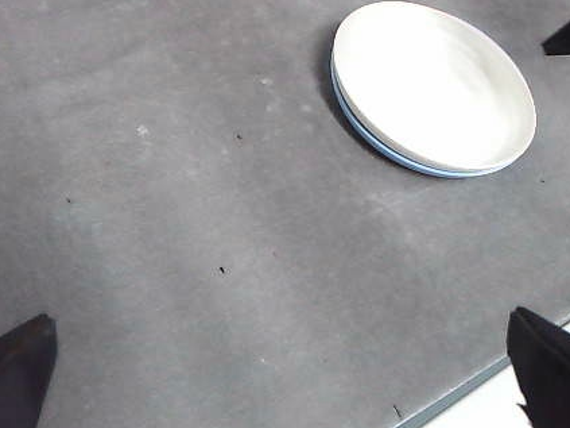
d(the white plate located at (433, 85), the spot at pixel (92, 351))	15.2 in
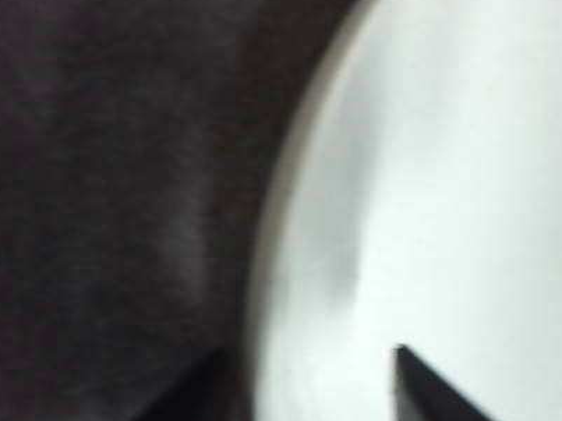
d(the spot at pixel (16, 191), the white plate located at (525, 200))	4.7 in
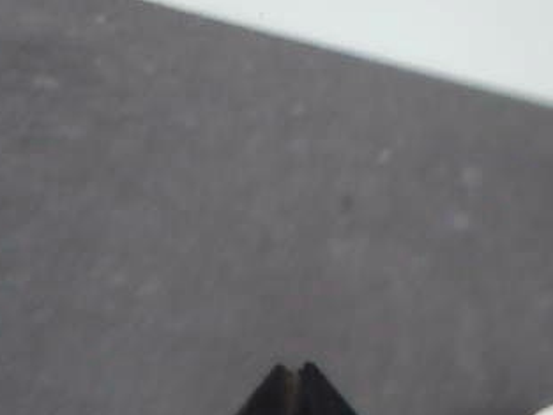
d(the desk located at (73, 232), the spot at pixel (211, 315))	3.4 in
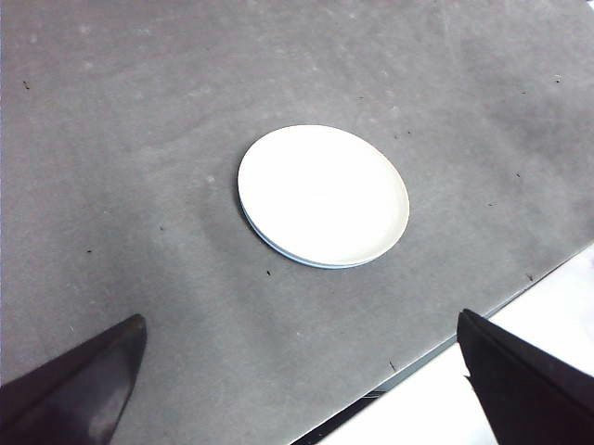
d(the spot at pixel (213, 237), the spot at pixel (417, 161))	11.5 in
